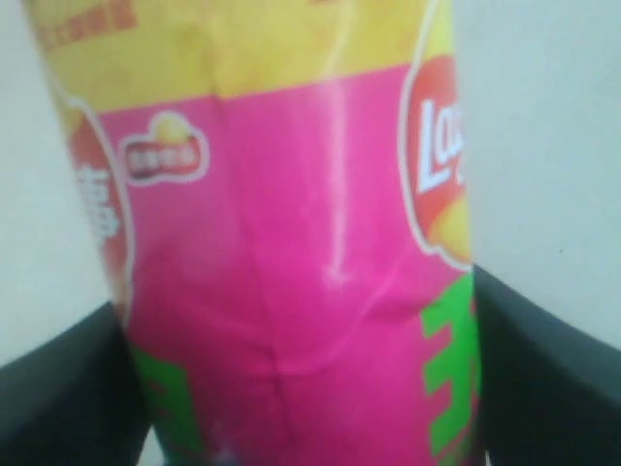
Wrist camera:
3D distance between the spot at (503,202) and the spot at (43,76)	19.2 centimeters
lens-to-spot at (31,330) distance	21.5 centimeters
camera-nearest of the spot at (501,150) and the spot at (56,290)	the spot at (501,150)
the spot at (28,169) depth (from camera)	20.8 centimeters
the spot at (587,16) range from camera	17.1 centimeters
dist the spot at (28,169) to the spot at (56,290)	5.4 centimeters
